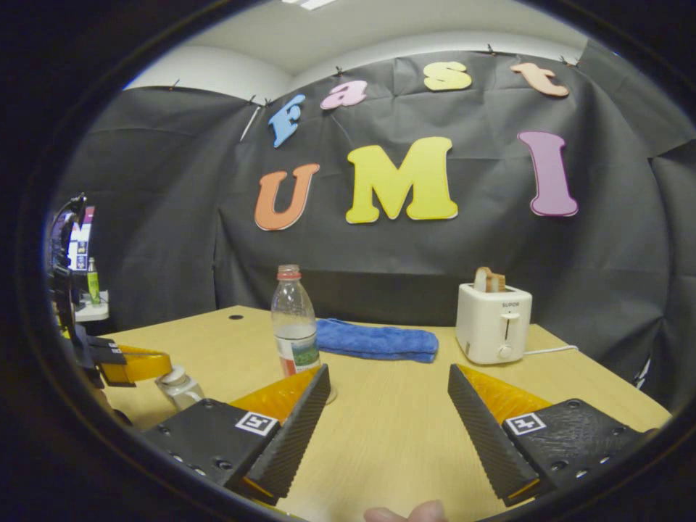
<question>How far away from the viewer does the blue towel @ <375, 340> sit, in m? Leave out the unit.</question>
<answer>0.520</answer>
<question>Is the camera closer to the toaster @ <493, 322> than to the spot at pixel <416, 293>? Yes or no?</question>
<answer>yes</answer>
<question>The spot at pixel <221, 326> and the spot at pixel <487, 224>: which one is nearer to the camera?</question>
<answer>spot at pixel <487, 224></answer>
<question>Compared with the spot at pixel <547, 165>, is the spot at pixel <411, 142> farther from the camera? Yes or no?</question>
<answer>yes</answer>
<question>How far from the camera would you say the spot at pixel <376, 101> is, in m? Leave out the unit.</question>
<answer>0.766</answer>
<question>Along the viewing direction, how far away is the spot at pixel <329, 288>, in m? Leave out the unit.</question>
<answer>0.778</answer>
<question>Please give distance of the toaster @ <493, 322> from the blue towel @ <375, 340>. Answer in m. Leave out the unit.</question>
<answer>0.278</answer>
